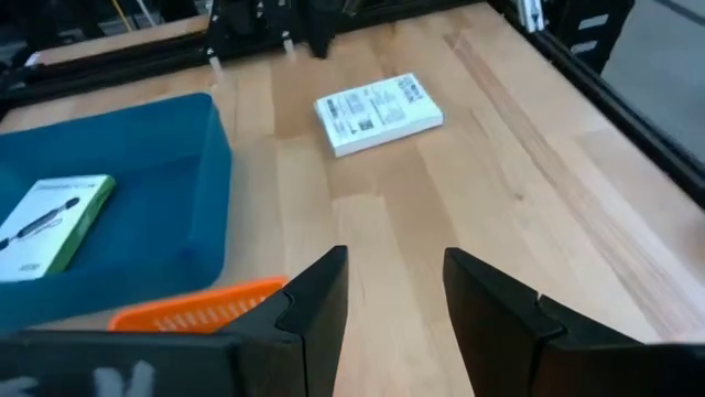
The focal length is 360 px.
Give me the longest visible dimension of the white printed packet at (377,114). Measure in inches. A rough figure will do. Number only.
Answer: 5
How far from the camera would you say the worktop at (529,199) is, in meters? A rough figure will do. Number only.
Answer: 0.30
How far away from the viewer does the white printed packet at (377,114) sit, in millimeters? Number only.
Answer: 371
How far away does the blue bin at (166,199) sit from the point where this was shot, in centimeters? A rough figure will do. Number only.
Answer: 36
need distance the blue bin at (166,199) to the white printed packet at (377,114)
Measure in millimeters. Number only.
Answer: 230
